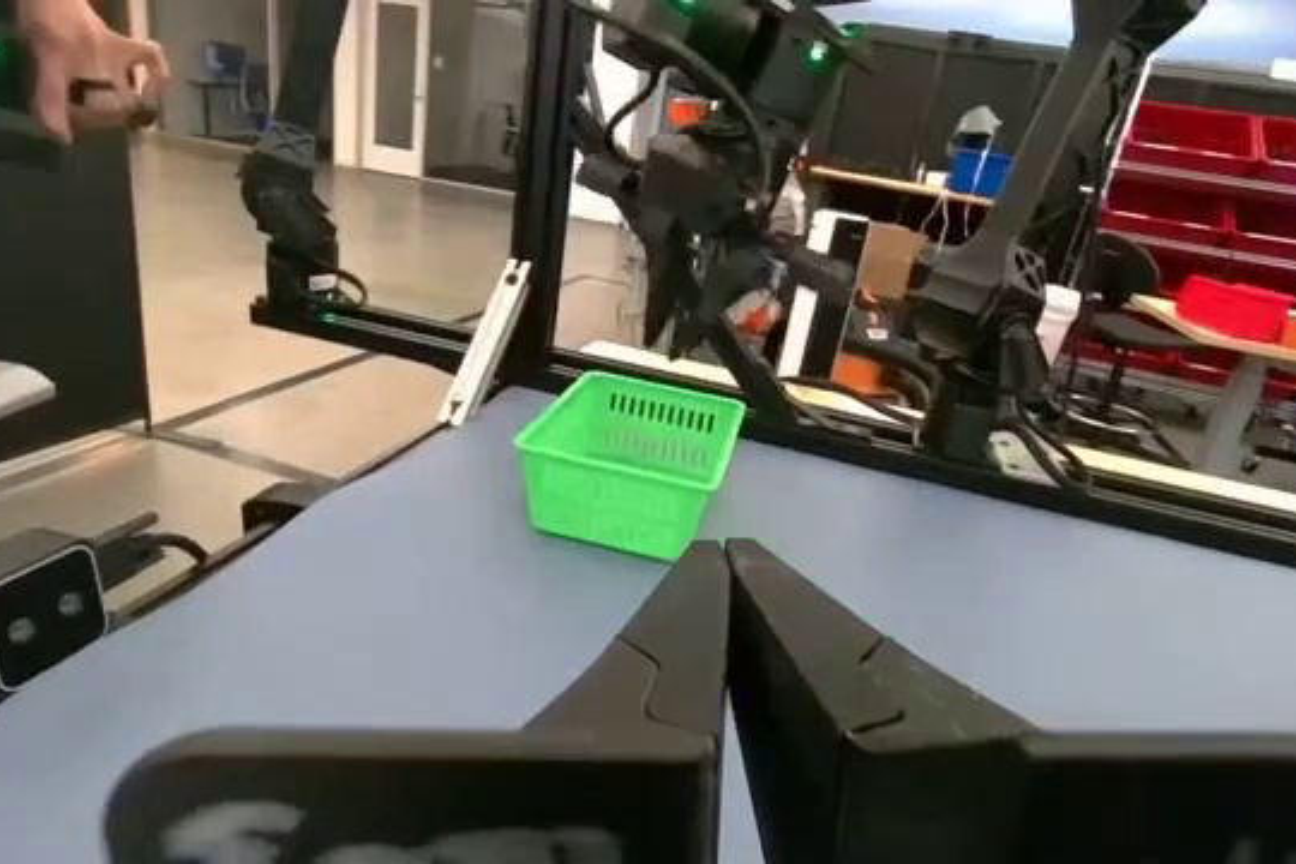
(1) Work out whether the green basket at pixel (x=637, y=493) or the red basket at pixel (x=1198, y=140) is the more distant one. Tell me briefly.
Solution: The red basket.
(2) Let's figure out how wide the red basket at pixel (x=1198, y=140) is. Tell me briefly.
Solution: Around 0.25 metres across.
(3) How far apart are the green basket at pixel (x=637, y=493) and the red basket at pixel (x=1198, y=140) in real space, point to point? Answer in a sentence.
Solution: They're about 3.60 metres apart.
